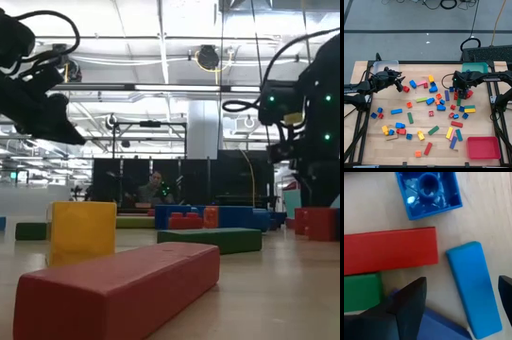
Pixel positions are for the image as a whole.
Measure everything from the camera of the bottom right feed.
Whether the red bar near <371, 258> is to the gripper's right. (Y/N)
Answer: N
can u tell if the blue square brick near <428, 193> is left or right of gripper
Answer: left
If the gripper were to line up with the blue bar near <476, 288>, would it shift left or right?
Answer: right
